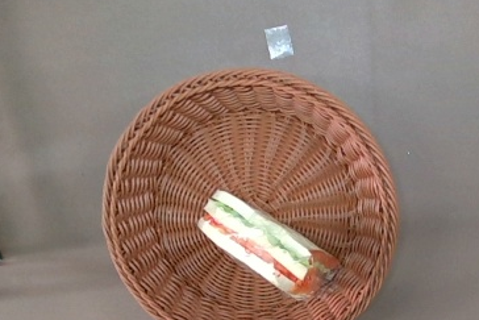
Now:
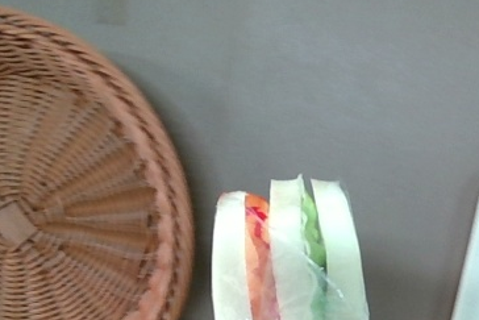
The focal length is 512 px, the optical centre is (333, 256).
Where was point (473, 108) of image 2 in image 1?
out of view
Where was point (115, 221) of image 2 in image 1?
[322, 195]
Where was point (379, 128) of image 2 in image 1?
out of view
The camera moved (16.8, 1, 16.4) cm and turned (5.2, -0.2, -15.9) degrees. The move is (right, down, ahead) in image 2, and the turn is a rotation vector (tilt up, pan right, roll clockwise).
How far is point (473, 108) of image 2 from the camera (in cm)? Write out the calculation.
Same point in image 1: out of view, so can't triangulate
Depth ≈ 38.1 cm
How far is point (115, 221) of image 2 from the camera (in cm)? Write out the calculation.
Same point in image 1: (322, 195)
Lens distortion: small
Without the rotation = (322, 195) rotated by (-5.2, 0.2, 15.9) degrees = (334, 241)
Disparity in x = 334 - 115 = 219 px
Pixels from centre = 334 - 333 = 1 px
Depth = (focal length * move right - pixels from centre * move ahead) / disparity = (512 * 16.8 - 1 * 16.4) / 219 = (8601.6 - 16.4) / 219 = 8585.2 / 219 = 39.2 cm
